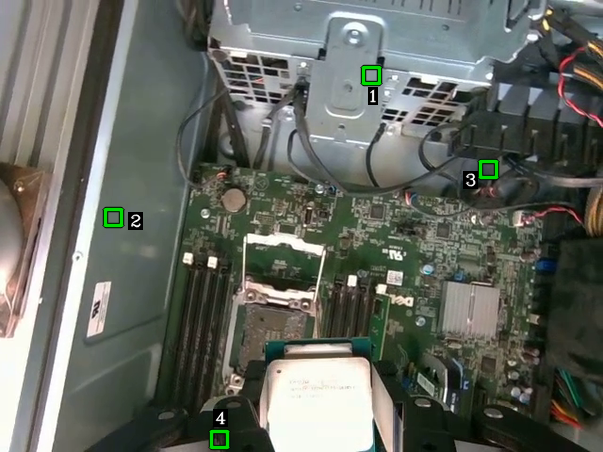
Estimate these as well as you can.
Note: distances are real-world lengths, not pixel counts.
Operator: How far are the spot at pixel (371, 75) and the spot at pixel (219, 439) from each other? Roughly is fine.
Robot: Around 23 cm.
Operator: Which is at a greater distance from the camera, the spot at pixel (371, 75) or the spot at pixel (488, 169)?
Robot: The spot at pixel (488, 169).
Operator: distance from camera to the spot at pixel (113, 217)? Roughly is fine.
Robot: Around 21 cm.
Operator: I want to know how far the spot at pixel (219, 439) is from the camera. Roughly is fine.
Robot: Around 9 cm.
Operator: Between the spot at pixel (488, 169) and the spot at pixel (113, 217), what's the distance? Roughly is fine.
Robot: Around 29 cm.
